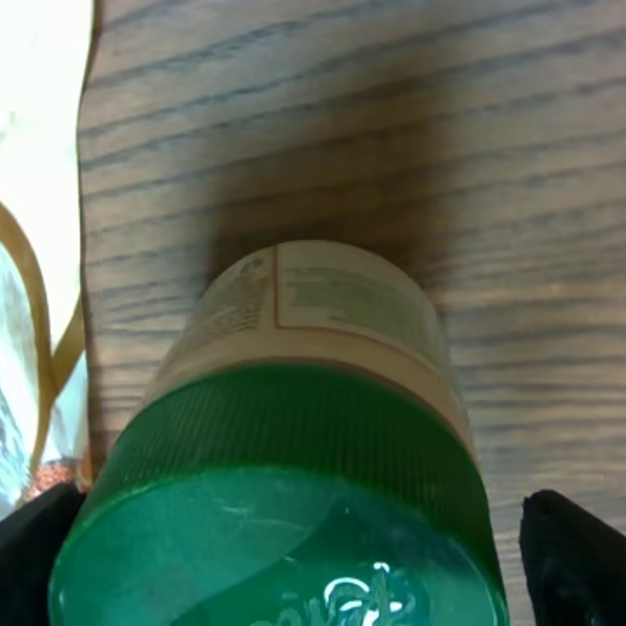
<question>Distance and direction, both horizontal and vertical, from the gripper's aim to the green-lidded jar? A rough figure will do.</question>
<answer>Left 0.00 m / up 0.02 m.</answer>
